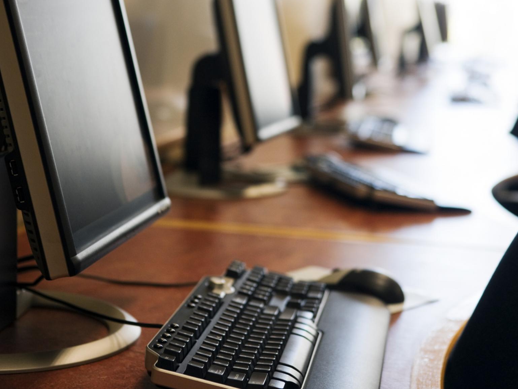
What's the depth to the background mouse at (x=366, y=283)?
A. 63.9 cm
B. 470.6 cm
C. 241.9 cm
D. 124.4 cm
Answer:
D
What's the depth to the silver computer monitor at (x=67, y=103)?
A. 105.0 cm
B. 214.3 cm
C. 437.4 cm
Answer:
A
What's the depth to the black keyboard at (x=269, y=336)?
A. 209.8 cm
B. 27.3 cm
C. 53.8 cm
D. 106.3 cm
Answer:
D
